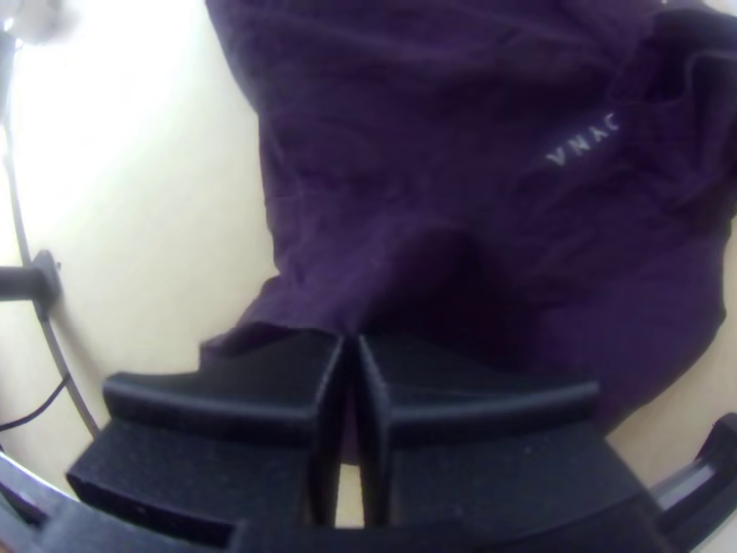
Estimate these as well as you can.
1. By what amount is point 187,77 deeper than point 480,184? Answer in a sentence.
It's 1.4 inches farther away.
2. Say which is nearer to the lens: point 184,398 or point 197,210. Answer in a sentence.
Point 184,398 is closer to the camera.
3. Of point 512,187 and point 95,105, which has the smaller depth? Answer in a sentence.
It's point 512,187.
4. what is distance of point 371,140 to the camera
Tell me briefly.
6.0 inches or so.
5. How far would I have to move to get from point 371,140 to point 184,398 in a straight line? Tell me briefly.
Looks like 5.5 inches.
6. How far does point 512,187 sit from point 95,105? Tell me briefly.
11.9 inches or so.
